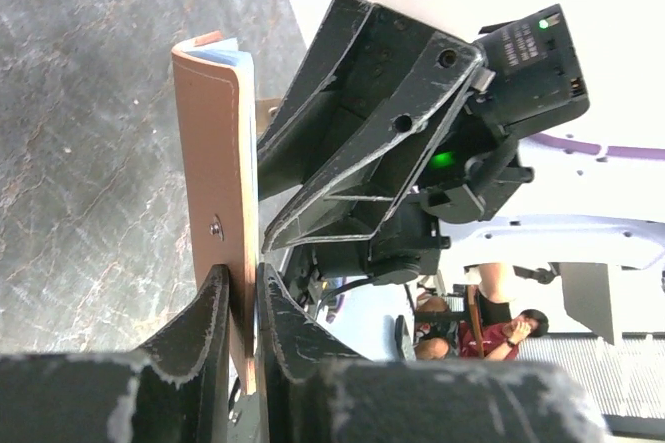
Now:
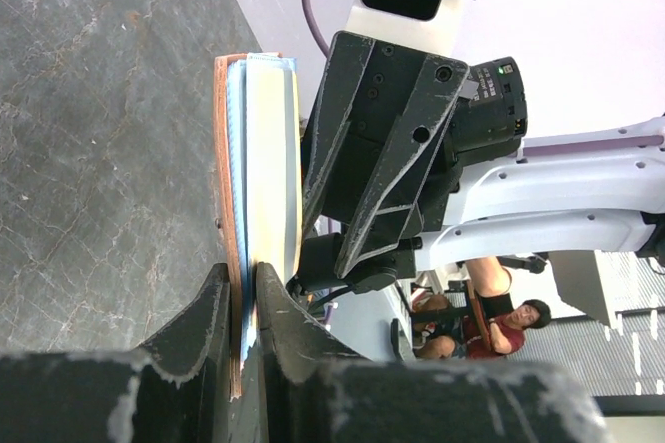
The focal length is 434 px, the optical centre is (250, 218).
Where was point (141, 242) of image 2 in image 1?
[173, 209]
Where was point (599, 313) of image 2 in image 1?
[603, 330]
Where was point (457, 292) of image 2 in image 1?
[457, 296]
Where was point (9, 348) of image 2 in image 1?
[43, 300]
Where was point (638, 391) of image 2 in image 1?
[622, 412]
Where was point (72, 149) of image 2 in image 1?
[115, 106]
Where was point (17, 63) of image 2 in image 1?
[69, 11]
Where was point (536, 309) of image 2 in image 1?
[535, 320]
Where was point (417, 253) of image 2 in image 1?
[443, 253]
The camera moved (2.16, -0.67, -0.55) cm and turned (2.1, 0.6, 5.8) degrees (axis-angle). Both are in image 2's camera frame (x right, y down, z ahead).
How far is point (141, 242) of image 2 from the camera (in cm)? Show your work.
Same point in image 1: (173, 209)
Lens distortion: small
Without the rotation = (173, 209) rotated by (-2.1, -0.6, -5.8) degrees = (169, 233)
Parallax in x = 169 - 141 = 28 px
Pixels from centre = 169 - 250 = -81 px
Depth = (focal length × move right - pixels from centre × move ahead) / parallax = (434 × 2.16 - (-81) × (-0.55)) / 28 = (937.44 - 44.55) / 28 = 892.89 / 28 = 31.9 cm
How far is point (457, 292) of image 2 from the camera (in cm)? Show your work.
Same point in image 1: (457, 296)
Lens distortion: small
Without the rotation = (457, 296) rotated by (-2.1, -0.6, -5.8) degrees = (460, 291)
Parallax in x = 460 - 457 = 3 px, too small to triangulate
Depth ≈ 354.3 cm
